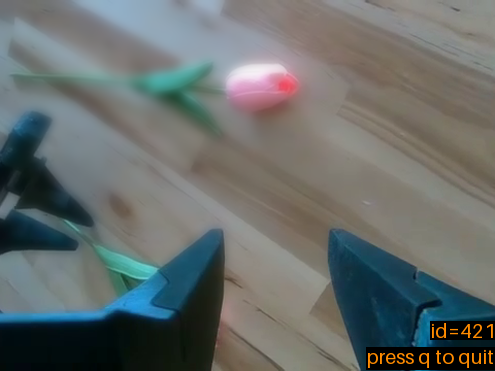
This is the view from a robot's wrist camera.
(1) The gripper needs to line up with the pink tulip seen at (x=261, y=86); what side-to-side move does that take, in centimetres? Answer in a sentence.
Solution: The off-center distance of the pink tulip seen at (x=261, y=86) from the gripper centerline is 0.5 cm left.
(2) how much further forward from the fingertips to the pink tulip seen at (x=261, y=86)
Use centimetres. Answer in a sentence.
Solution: Measured along the approach axis, the fingertips are short of the pink tulip seen at (x=261, y=86) by 13.4 cm.
